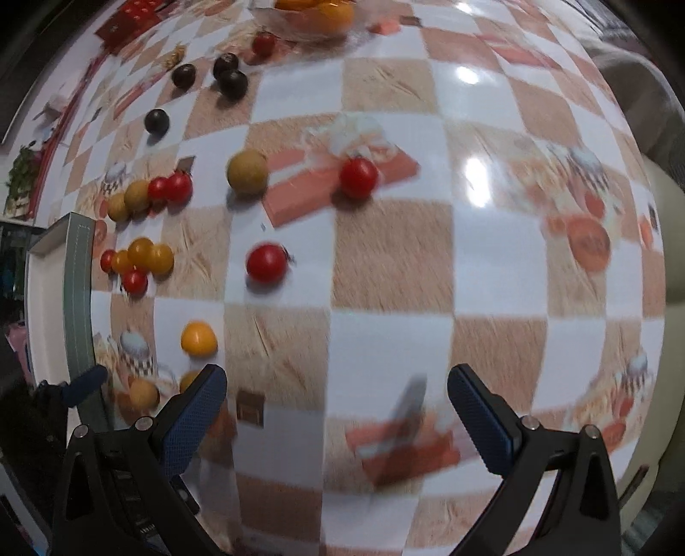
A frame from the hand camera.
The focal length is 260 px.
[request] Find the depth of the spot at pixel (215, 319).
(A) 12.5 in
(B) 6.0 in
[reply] (B) 6.0 in
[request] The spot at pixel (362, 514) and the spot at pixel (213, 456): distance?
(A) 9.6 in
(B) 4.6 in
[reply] (B) 4.6 in
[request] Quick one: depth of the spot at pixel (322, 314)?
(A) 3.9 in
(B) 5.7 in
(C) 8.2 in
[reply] (B) 5.7 in
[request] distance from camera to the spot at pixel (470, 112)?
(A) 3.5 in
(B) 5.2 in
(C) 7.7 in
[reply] (B) 5.2 in
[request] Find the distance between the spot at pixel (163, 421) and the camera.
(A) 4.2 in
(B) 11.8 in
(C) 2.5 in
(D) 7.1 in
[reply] (C) 2.5 in
